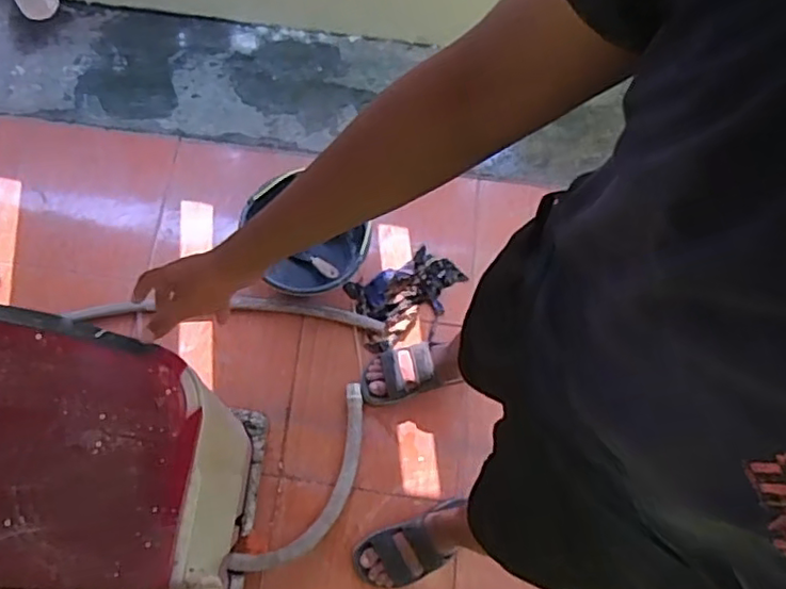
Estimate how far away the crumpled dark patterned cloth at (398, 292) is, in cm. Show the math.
Endpoints: (356, 315), (455, 265)
Real size ~ 26.3 cm
Size in pixels = sqrt((455 - 356)**2 + (315 - 265)**2) = 111 px
Focal length ~ 650 px
Distance from the camera = focal length * real size / size in pixels = 650 * 26.3 / 111 = 154.0 cm
